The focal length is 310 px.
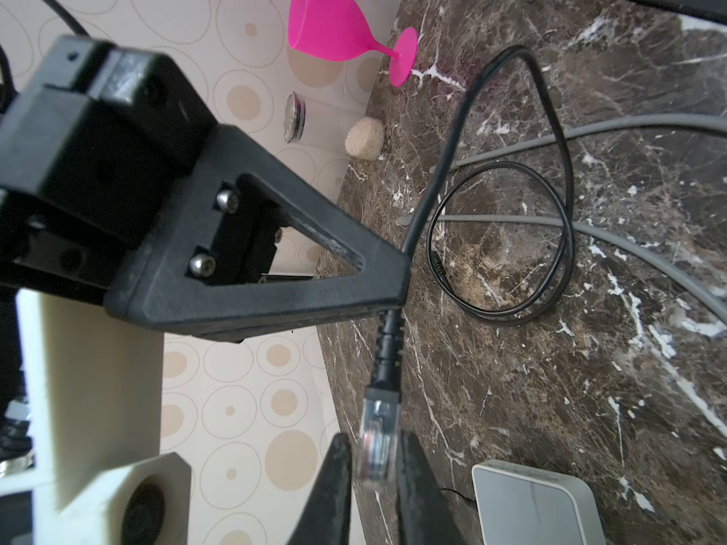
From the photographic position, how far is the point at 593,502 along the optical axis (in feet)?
0.73

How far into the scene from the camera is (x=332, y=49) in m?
0.42

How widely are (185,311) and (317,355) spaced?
2.443 feet

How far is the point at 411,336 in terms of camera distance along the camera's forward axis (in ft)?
1.43

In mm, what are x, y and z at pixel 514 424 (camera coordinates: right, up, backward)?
(141, -132, -286)

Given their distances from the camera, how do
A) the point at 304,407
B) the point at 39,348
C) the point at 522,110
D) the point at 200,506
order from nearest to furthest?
the point at 39,348 < the point at 522,110 < the point at 200,506 < the point at 304,407

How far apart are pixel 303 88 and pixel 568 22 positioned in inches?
18.57

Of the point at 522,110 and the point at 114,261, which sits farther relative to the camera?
the point at 522,110

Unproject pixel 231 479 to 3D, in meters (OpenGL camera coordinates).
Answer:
(-0.242, -0.356, -0.583)

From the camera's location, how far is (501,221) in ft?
1.00

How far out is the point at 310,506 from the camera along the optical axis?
66 millimetres

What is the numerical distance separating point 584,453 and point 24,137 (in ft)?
1.09

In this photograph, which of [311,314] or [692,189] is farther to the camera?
[692,189]

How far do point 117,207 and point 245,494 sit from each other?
25.25 inches

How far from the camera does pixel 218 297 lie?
3.76 inches

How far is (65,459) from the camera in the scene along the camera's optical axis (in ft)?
0.29

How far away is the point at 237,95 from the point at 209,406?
57.3 cm

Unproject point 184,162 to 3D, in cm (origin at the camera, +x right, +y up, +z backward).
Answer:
(-5.7, 3.3, -10.1)

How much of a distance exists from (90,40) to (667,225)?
11.35 inches

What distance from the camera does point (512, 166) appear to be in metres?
0.29

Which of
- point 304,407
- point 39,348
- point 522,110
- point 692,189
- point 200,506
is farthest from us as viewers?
point 304,407

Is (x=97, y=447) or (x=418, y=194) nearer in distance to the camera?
(x=97, y=447)

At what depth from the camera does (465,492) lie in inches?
13.30
